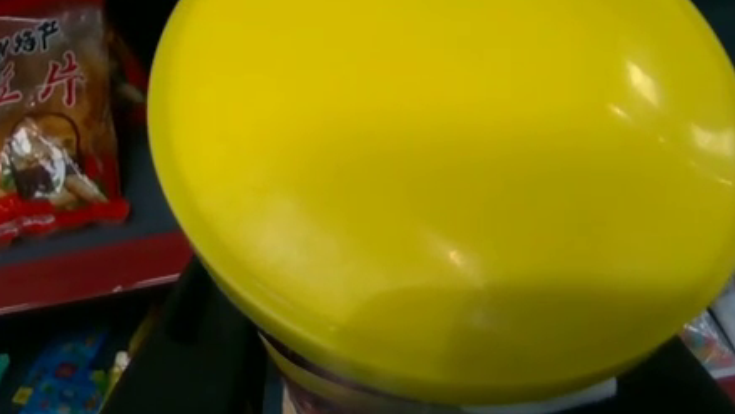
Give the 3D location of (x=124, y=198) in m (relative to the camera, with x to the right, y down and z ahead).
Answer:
(-0.192, -0.007, 0.426)

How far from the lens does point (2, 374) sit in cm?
81.8

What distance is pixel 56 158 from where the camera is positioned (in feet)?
1.338

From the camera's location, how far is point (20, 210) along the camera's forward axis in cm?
41.1

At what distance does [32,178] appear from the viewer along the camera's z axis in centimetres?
40.9

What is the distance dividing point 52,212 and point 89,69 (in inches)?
4.92

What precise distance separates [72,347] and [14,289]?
46.5 cm

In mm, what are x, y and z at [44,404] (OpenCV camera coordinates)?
(-455, 279, 757)

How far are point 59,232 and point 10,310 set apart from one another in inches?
2.83

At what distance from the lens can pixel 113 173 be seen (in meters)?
0.427

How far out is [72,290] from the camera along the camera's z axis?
40.6 centimetres

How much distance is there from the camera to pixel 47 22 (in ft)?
1.489

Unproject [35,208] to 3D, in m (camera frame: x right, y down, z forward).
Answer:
(-0.254, 0.001, 0.410)

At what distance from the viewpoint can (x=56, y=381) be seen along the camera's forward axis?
78.1 cm

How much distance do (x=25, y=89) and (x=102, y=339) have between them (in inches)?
20.21

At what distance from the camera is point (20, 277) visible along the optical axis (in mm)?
413

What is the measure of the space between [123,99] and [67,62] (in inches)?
3.06

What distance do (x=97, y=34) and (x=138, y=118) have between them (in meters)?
0.084
